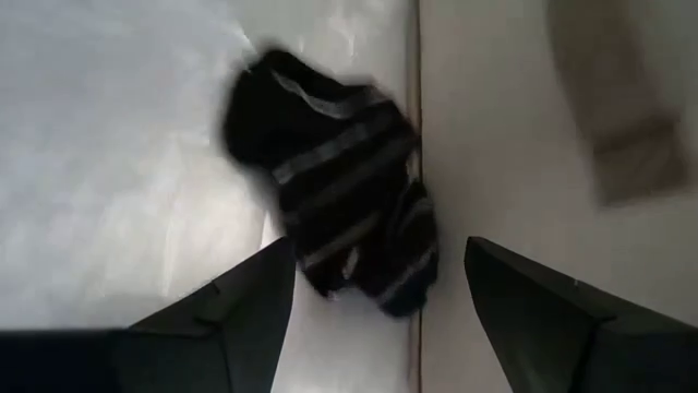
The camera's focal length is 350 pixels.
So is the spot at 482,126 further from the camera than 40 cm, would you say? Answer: no
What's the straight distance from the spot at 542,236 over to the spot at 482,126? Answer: around 6.5 cm
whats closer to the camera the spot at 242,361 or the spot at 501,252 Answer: the spot at 242,361
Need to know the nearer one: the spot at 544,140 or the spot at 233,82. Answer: the spot at 544,140
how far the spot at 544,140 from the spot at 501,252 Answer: around 7.4 cm
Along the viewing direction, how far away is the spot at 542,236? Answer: around 13.3 cm
